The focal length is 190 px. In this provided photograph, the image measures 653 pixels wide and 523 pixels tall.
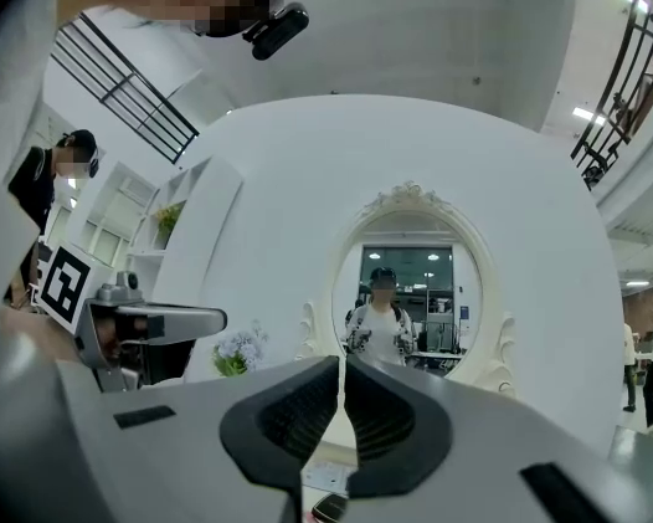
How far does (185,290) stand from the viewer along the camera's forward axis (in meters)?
0.820

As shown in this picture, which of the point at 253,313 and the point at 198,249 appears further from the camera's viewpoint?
the point at 198,249

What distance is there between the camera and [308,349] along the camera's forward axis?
542 millimetres

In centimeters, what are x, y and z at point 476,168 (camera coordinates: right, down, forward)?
(56.0, -36.3, 54.2)

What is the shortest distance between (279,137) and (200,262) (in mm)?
957

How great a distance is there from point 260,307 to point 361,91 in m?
3.380

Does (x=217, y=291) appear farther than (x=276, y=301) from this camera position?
Yes

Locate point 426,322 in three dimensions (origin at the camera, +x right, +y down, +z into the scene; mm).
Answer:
(288, 178, 483)

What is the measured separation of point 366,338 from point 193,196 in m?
1.026

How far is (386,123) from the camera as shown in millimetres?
811

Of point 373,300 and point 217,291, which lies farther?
point 217,291

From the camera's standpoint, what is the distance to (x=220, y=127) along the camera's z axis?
2006 mm

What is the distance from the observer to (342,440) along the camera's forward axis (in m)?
0.327

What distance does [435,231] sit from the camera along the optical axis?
0.554 metres

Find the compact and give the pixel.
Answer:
(329, 511)

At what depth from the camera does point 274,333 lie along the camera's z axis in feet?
2.080

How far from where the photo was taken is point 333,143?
893 millimetres

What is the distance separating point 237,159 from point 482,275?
163.8 centimetres
